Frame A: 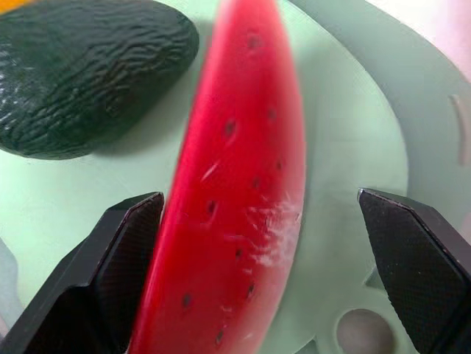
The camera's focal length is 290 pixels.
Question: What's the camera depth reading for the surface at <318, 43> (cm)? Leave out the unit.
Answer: 10.6

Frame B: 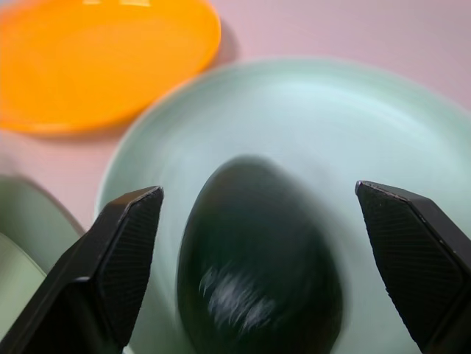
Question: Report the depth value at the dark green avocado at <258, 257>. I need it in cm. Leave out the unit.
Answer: 8.9

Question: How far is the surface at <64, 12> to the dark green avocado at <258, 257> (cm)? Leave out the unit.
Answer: 30.4

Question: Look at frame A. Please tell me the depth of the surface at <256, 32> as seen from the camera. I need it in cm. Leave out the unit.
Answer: 7.0

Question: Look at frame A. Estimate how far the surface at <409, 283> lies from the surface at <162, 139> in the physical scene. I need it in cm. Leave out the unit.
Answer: 9.8

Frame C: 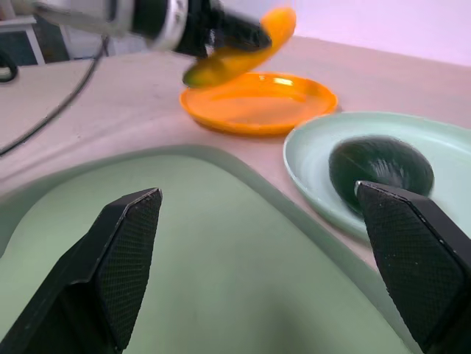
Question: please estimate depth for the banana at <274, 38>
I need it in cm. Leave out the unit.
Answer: 25.8

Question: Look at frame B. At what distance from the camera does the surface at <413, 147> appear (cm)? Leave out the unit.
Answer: 16.5

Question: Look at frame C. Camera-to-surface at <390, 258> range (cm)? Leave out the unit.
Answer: 8.2

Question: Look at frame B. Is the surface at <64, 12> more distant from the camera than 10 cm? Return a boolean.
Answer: True

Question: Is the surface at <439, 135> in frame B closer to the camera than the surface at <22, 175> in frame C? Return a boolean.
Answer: True

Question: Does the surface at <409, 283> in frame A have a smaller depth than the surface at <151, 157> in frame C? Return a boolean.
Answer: True

